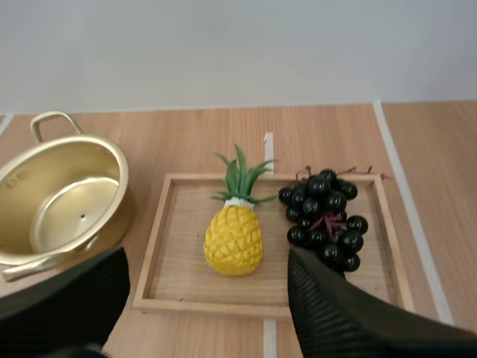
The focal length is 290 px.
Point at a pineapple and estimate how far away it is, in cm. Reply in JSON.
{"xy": [234, 242], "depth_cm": 26.3}
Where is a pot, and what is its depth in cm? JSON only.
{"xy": [67, 203], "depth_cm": 37.7}
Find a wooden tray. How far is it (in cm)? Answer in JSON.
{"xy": [177, 281], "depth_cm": 30.5}
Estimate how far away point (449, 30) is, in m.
0.35
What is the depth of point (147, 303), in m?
0.28
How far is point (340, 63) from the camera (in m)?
0.39
